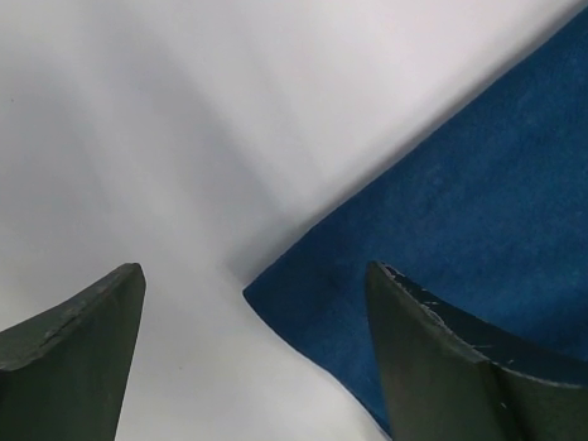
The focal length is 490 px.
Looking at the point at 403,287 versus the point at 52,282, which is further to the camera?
the point at 52,282

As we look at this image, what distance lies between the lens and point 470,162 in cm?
16.1

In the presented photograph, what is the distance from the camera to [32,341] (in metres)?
0.09

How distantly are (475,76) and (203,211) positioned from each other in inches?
3.76

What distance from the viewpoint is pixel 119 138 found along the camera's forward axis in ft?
0.51

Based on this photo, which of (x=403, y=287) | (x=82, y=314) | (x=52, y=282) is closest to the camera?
(x=82, y=314)

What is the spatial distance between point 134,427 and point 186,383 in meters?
0.03

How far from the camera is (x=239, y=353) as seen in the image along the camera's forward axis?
0.18m

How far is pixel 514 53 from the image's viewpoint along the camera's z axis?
0.500ft

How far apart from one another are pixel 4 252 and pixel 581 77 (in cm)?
19.7

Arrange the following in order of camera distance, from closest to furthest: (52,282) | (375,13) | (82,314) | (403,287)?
(82,314) → (403,287) → (375,13) → (52,282)

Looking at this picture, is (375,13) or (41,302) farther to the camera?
(41,302)

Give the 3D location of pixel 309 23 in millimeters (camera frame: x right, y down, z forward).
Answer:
(5, -59, 147)

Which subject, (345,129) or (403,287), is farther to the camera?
(345,129)

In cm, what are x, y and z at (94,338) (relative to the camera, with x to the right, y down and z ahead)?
(-4.3, 2.5, 10.4)

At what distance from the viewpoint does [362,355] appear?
18.3 centimetres

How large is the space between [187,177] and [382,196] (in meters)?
0.06

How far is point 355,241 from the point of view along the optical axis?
0.17 m

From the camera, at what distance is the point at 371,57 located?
0.496ft

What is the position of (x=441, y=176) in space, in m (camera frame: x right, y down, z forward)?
(0.047, -0.014, 0.161)

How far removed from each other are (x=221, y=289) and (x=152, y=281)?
0.082ft

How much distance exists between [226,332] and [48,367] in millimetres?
102

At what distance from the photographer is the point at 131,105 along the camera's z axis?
153mm
